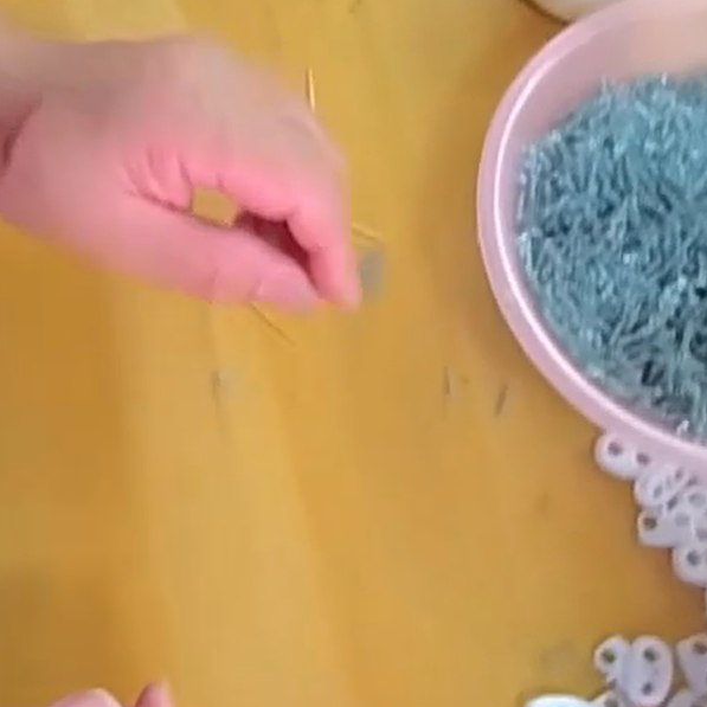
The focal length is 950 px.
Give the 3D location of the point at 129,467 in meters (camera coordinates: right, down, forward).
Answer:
(-0.080, 0.041, 0.333)

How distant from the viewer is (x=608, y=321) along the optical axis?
340mm

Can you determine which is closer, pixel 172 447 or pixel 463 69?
pixel 172 447

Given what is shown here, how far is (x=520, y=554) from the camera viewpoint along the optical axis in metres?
0.32

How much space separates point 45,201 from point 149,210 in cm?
3.1

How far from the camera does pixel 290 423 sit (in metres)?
0.34

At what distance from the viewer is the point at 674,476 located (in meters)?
0.32

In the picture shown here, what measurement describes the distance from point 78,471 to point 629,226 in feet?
0.70

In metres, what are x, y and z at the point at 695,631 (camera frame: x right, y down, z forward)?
(0.114, 0.093, 0.310)

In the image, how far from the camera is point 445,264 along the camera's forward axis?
0.36 m

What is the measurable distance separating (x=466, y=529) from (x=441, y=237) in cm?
11.2

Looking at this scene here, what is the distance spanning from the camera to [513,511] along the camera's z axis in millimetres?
325

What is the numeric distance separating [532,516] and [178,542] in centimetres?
12.4

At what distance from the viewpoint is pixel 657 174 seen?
1.146 ft

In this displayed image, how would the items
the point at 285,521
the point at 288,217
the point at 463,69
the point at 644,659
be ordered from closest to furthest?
the point at 288,217 < the point at 644,659 < the point at 285,521 < the point at 463,69

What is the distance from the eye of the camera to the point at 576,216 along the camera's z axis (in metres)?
0.35

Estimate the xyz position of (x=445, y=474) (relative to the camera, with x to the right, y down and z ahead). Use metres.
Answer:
(0.032, 0.043, 0.331)

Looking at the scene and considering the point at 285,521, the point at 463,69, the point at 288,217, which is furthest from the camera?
the point at 463,69

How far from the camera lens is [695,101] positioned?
1.205 feet

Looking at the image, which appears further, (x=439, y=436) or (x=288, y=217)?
(x=439, y=436)

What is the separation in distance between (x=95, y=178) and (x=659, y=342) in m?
0.20

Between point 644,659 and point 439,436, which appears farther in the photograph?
point 439,436

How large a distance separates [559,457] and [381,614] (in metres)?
0.08
